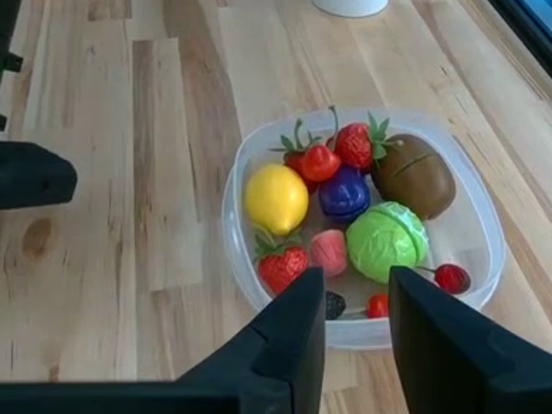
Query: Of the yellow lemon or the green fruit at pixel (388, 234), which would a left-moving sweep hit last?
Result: The yellow lemon.
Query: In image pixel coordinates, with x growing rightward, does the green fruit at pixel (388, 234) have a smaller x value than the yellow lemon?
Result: No.
